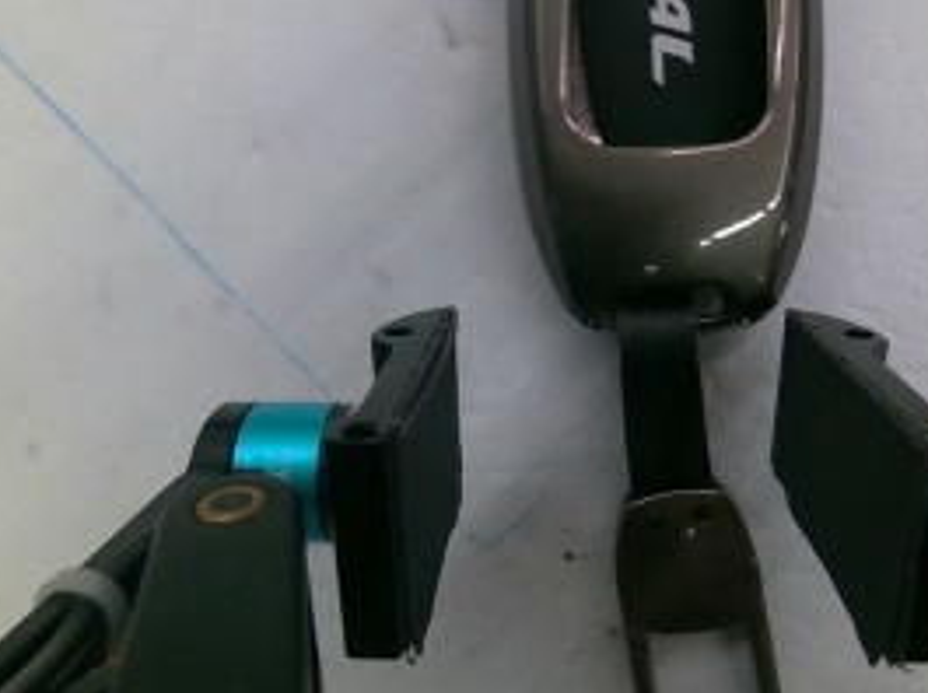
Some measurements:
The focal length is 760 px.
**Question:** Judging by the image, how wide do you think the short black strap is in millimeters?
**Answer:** 10

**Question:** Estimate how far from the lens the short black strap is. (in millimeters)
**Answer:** 103

